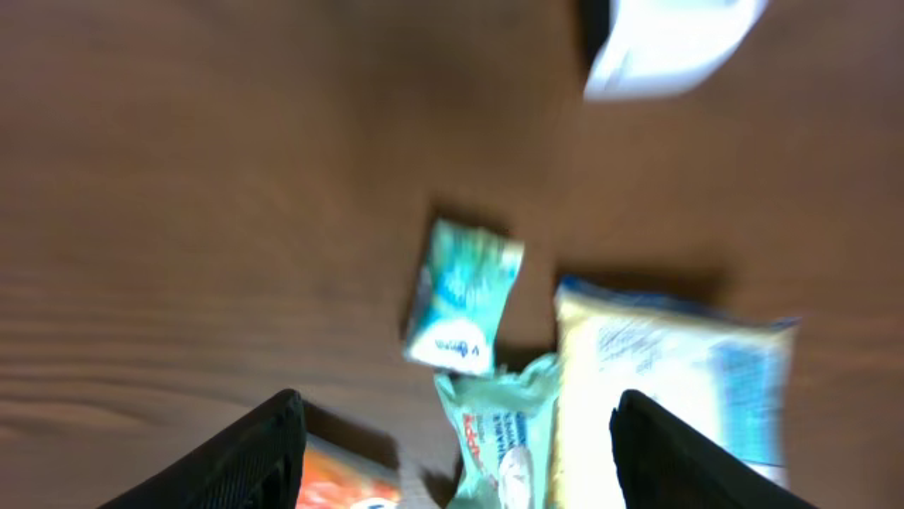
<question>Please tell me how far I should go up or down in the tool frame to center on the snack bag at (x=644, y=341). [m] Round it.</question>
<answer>It's 0.08 m down.</answer>
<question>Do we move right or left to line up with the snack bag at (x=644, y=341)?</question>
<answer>Right, judging by the image.</answer>
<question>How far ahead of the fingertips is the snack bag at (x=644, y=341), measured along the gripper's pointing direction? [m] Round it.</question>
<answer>The snack bag at (x=644, y=341) is 0.13 m ahead.</answer>
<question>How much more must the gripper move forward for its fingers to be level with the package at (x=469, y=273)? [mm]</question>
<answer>146 mm forward.</answer>
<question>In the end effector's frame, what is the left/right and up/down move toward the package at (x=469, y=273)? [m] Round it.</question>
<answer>Move 0.01 m right and 0.05 m down.</answer>
